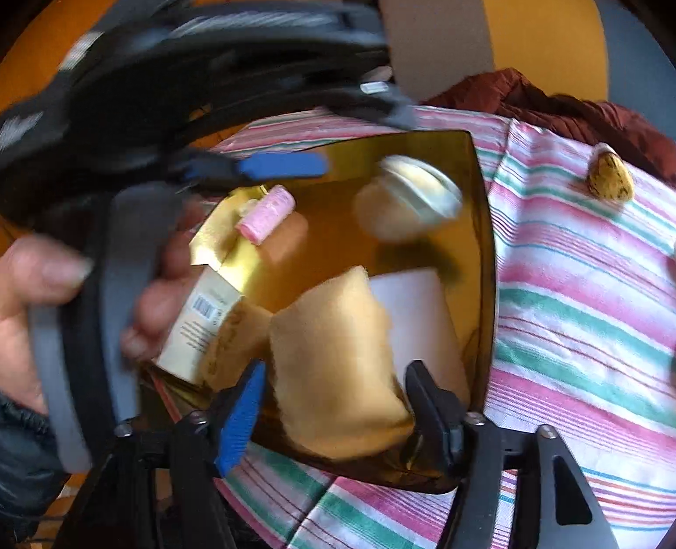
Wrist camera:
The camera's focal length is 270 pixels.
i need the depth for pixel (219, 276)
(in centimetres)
Depth: 22 cm.
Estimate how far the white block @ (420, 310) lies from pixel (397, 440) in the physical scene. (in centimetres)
About 8 cm, straight-line.
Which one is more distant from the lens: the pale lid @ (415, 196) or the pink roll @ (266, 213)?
The pink roll.
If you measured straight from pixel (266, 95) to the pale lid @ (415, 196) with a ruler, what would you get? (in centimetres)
Around 13 cm, point to point.
